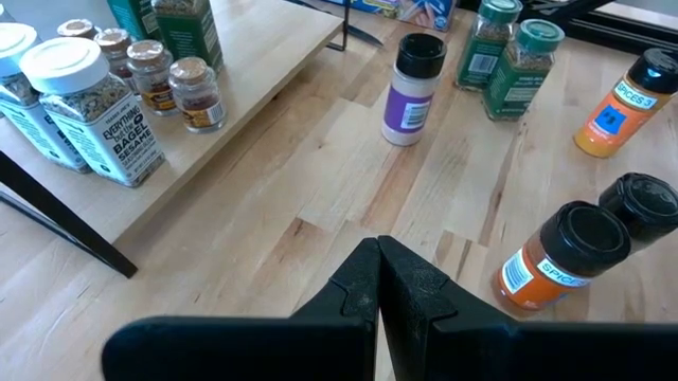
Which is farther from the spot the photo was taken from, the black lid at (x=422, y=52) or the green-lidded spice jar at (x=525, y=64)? Farther: the green-lidded spice jar
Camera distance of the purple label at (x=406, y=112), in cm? Approximately 35.6 centimetres.
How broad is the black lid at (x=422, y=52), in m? That'd be about 0.040 metres.
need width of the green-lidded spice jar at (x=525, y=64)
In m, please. Probably around 0.053 metres.
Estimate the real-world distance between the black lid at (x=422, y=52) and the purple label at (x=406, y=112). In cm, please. approx 6.3 centimetres
